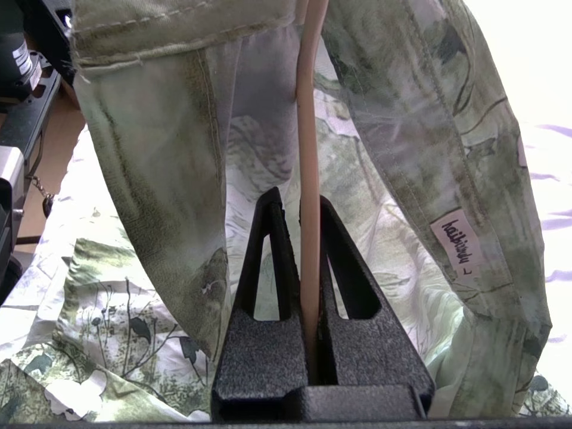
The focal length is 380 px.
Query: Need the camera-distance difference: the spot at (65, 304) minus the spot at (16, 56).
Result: roughly -206 millimetres
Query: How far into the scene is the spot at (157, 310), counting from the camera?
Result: roughly 325 millimetres
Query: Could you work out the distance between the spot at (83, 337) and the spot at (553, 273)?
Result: roughly 444 millimetres
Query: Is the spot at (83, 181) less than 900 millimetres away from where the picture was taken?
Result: yes
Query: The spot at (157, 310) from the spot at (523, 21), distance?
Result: roughly 730 millimetres
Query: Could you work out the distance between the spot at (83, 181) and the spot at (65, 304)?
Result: roughly 192 millimetres
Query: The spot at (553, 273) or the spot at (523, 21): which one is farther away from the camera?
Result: the spot at (523, 21)
